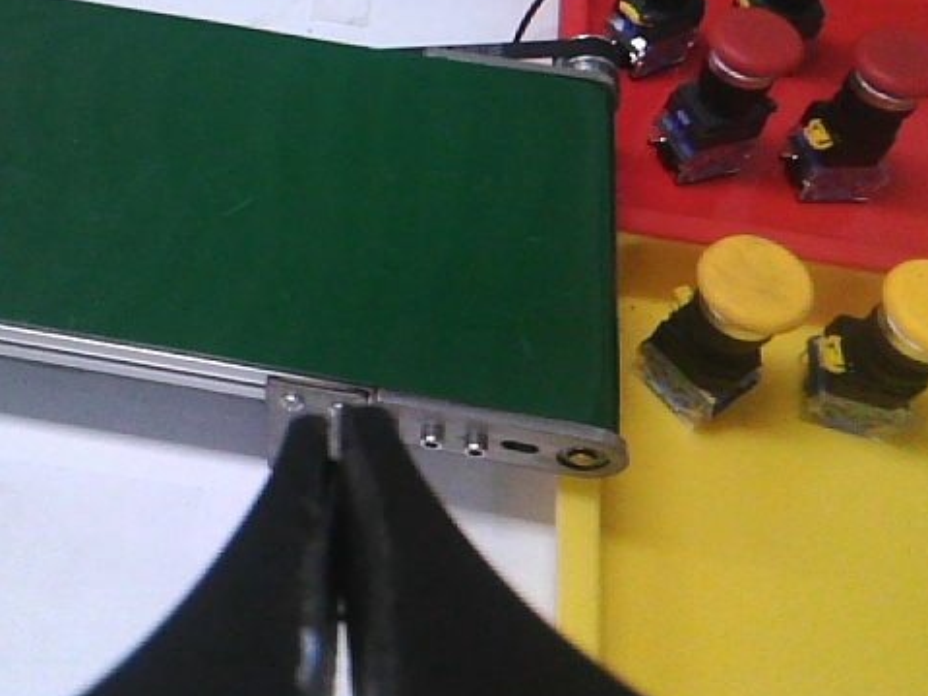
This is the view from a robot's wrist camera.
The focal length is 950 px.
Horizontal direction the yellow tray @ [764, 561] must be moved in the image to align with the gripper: left.
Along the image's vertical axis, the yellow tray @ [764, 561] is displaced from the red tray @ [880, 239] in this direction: down.
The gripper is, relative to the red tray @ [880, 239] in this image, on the left.
